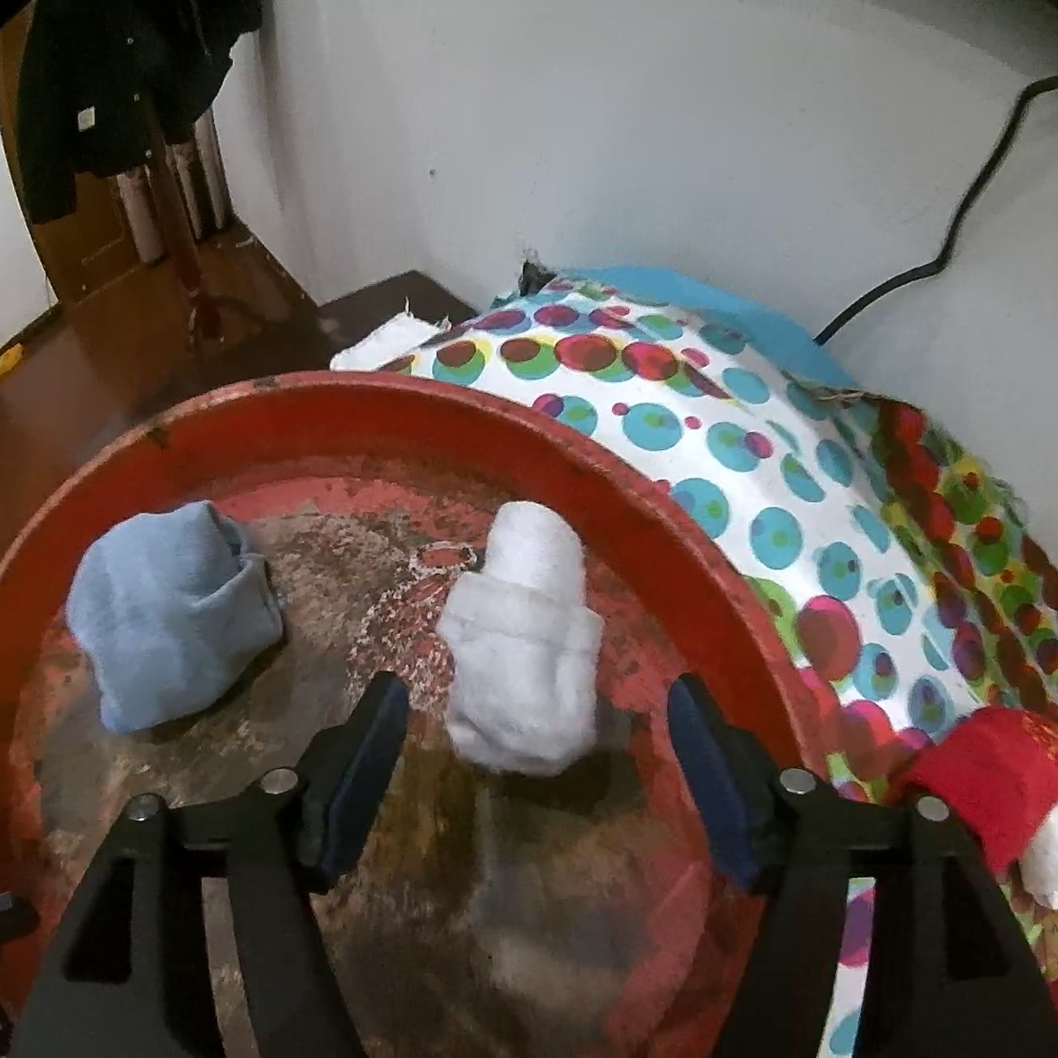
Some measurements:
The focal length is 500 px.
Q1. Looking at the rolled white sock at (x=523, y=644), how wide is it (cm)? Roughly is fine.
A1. 4 cm

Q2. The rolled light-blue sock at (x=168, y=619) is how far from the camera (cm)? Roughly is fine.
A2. 12 cm

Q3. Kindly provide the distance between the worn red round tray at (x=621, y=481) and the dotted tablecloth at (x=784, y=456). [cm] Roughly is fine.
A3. 9 cm

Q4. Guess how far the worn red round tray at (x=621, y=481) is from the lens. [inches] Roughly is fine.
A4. 6 in

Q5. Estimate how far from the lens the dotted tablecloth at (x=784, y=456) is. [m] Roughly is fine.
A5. 0.19 m

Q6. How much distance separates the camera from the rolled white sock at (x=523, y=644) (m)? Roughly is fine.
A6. 0.12 m

